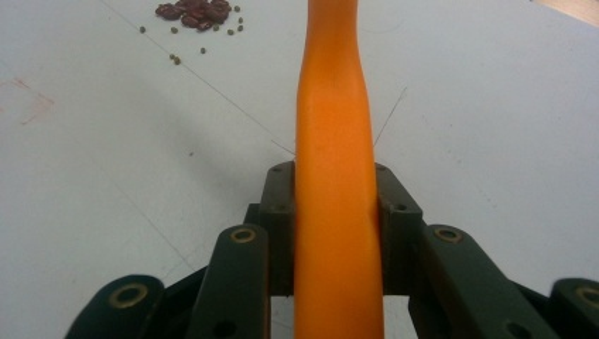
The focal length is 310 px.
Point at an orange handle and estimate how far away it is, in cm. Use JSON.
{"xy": [338, 288], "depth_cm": 7.4}
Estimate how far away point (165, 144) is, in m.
0.200
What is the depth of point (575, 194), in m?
0.200
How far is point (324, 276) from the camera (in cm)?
7.5
